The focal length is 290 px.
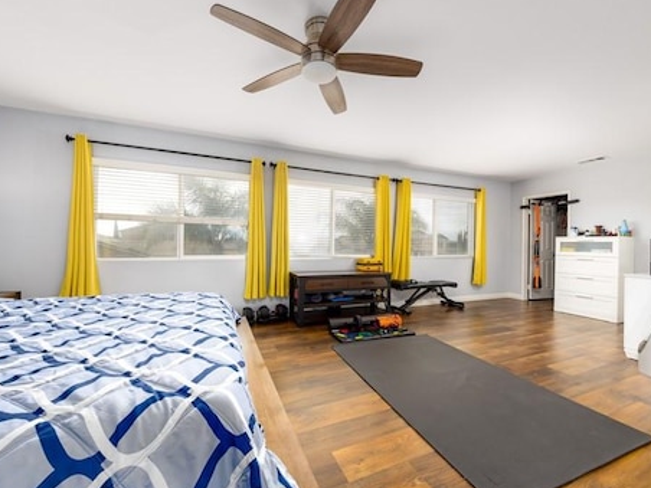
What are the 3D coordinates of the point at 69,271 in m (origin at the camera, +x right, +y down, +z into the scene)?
(-2.73, 0.29, 2.99)

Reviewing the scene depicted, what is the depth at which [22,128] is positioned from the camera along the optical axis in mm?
2903

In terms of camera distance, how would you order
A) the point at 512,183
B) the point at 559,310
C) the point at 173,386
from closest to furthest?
the point at 173,386, the point at 559,310, the point at 512,183

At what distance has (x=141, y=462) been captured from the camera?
0.71m

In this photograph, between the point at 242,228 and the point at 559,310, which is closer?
the point at 242,228

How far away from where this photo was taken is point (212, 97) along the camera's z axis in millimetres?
2698

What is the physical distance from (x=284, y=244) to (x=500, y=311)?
11.7ft

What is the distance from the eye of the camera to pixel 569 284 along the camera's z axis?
4845 millimetres

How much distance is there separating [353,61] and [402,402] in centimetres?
220

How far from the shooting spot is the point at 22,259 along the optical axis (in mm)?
2918

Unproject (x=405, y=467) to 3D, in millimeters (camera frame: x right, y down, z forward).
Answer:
(377, 1074, 1411)

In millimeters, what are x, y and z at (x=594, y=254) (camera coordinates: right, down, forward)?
(4009, 159, 4626)

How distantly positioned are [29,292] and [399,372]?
3.80 m

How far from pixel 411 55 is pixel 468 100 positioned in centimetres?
96

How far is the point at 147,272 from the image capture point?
3426 millimetres

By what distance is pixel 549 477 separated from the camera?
137 centimetres

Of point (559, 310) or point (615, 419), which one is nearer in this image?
point (615, 419)

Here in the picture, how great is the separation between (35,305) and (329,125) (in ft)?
9.89

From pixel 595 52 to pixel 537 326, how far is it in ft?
10.3

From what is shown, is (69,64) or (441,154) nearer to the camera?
(69,64)

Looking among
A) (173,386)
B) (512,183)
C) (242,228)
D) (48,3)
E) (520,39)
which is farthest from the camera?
(512,183)

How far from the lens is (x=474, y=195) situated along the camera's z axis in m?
5.67

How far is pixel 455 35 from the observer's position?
196 centimetres
